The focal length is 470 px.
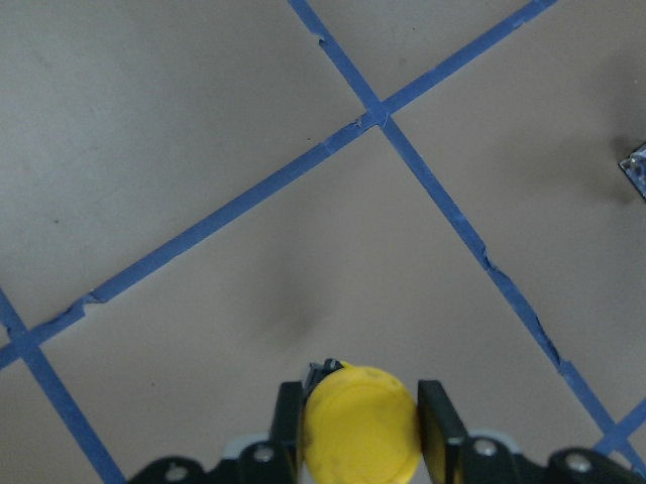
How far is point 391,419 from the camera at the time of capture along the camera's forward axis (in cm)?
14.5

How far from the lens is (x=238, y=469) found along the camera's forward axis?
107 mm

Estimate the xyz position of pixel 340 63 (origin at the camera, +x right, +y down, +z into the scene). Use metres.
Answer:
(0.010, -0.111, 0.291)

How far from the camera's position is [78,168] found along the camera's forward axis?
0.879 feet

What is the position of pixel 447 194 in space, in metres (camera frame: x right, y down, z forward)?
(0.074, -0.029, 0.285)

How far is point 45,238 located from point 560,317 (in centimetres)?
30.1

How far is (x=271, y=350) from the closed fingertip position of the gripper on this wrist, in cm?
11.2

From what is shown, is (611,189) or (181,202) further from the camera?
(611,189)

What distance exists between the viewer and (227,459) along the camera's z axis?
116 millimetres

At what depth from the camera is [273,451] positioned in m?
0.113

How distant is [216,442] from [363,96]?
0.714 ft

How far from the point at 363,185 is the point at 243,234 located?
77 millimetres

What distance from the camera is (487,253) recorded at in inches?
11.11

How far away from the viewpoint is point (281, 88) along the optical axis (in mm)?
285

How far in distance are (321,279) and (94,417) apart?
0.143 metres

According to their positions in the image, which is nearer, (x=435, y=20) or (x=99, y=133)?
(x=99, y=133)

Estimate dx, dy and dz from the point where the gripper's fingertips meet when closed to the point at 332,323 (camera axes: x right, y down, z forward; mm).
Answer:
(-7, -11, 108)

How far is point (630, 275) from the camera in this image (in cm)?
28.8

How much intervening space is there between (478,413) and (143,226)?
0.219m

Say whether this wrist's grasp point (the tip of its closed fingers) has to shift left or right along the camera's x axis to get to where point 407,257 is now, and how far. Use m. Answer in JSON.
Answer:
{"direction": "right", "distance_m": 0.037}

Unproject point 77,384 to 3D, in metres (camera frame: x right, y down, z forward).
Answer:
(-0.134, 0.077, 0.252)

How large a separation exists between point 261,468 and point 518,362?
212 millimetres

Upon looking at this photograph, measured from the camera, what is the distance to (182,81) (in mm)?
280

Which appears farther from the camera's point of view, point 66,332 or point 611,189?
point 611,189

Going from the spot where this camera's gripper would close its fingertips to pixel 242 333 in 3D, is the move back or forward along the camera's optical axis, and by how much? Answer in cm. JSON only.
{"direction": "forward", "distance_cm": 10.3}
